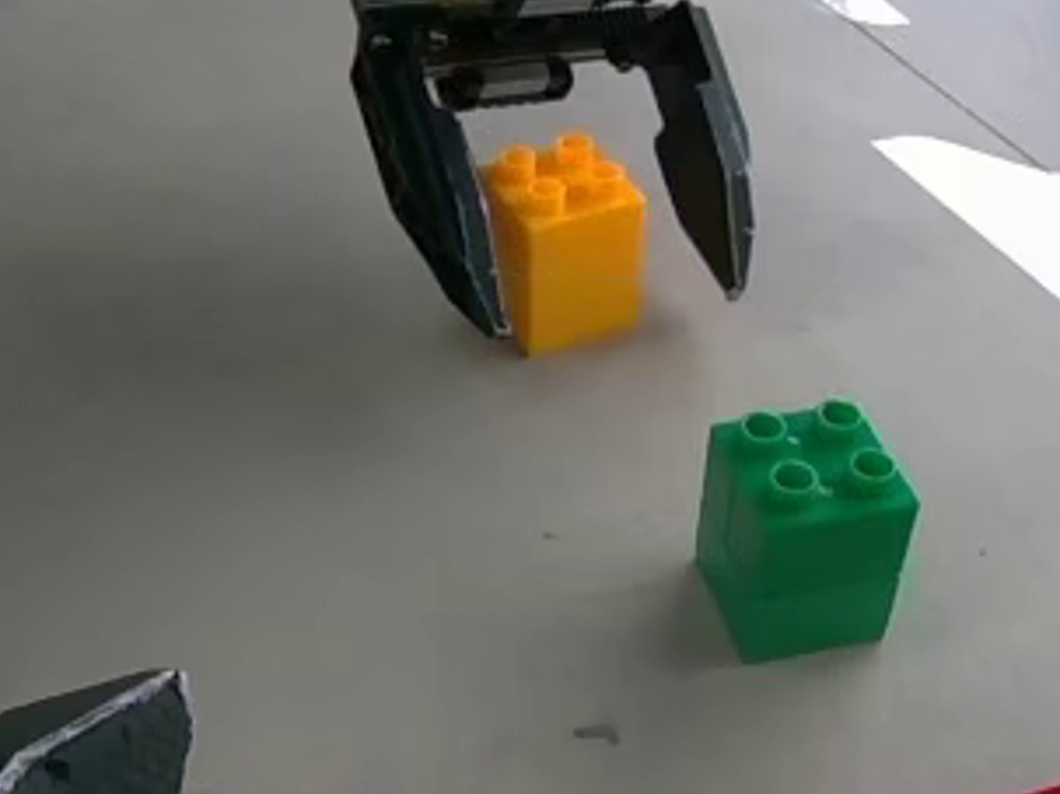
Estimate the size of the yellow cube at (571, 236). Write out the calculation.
Physical size ≈ 4.8 cm
Endpoints: (556, 140), (589, 340)
Size in pixels = √((589 − 556)² + (340 − 140)²) = 203 px
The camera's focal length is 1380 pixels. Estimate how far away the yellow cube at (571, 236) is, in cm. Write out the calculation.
Distance from the camera = focal length × physical size / size in pixels = 1380 × 4.8 / 203 = 32.6 cm
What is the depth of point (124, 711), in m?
0.09
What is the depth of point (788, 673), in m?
0.27
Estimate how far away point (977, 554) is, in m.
0.29
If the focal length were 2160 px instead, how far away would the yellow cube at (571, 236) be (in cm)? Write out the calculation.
Distance from the camera = focal length × physical size / size in pixels = 2160 × 4.8 / 203 = 51.1 cm
